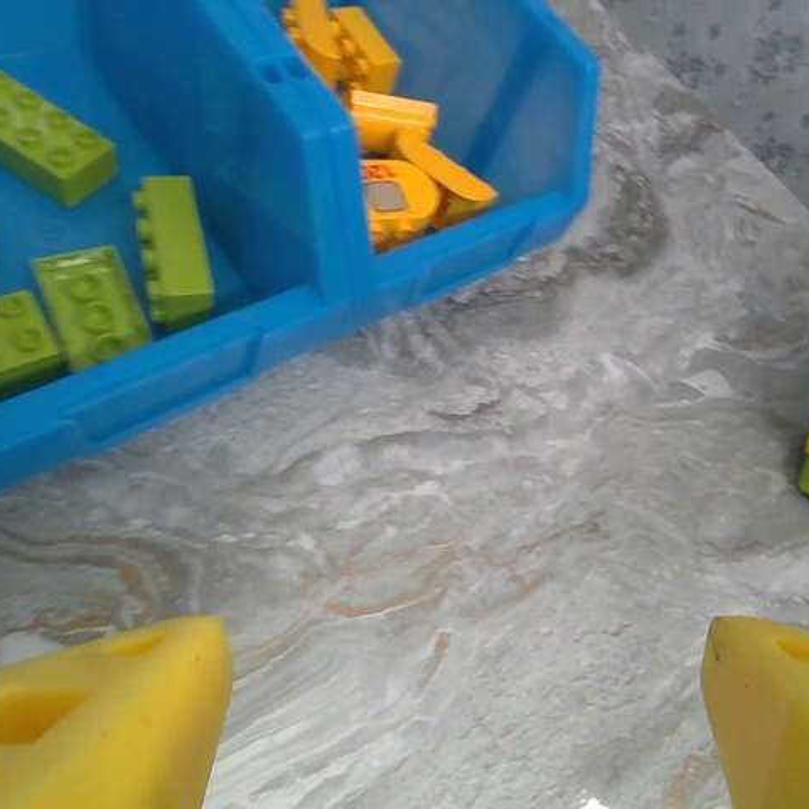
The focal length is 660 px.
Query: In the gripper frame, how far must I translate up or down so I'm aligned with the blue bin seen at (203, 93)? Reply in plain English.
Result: The TCP, moving up or down in the tool frame to center on the blue bin seen at (203, 93), needs to go 0.071 m up.
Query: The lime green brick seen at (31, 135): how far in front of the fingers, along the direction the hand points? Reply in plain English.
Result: Along where the gripper points, the separation between its tips and the lime green brick seen at (31, 135) is 0.243 m.
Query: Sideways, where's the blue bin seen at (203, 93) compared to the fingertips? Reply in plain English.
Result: The left/right gap between the gripper fingers and the blue bin seen at (203, 93) measures 0.105 m to the left.
